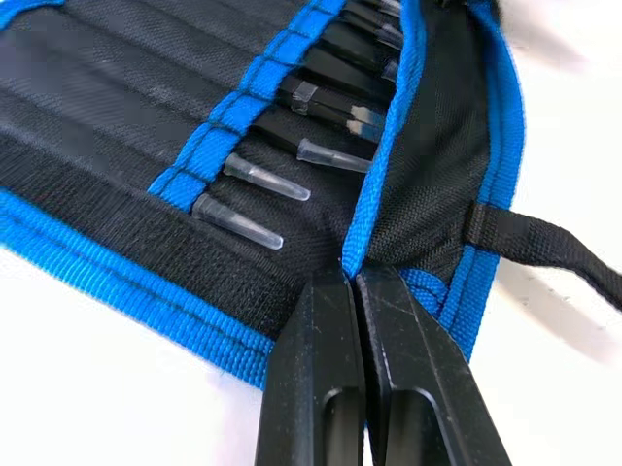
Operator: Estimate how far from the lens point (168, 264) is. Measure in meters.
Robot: ~0.090 meters.
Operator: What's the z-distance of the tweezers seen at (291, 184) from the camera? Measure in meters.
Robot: ~0.106 meters.
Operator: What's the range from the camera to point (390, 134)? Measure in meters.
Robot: ~0.109 meters.
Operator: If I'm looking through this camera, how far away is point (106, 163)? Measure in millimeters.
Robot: ~98 millimeters.
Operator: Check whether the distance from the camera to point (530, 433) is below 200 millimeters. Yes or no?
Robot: Yes.
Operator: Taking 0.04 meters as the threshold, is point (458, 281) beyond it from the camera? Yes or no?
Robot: Yes.
